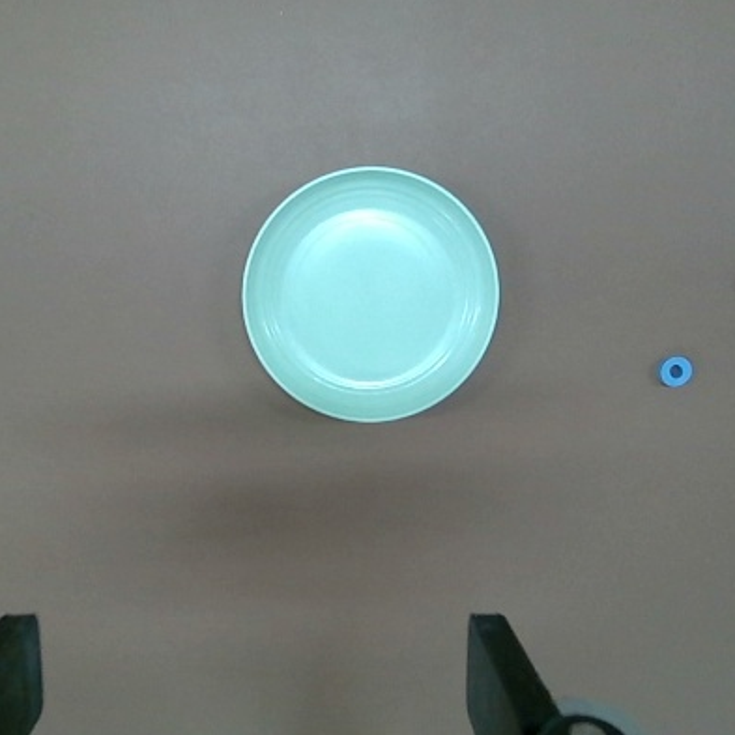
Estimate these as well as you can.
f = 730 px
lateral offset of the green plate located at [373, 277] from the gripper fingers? Right: 0.066 m
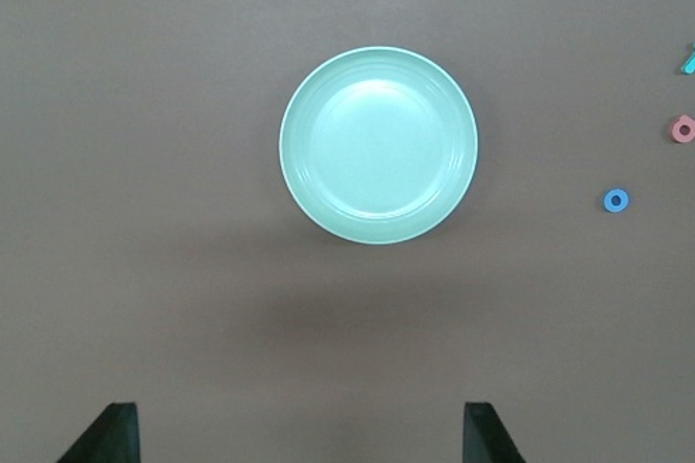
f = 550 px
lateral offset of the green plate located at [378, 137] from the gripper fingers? Right: 0.052 m
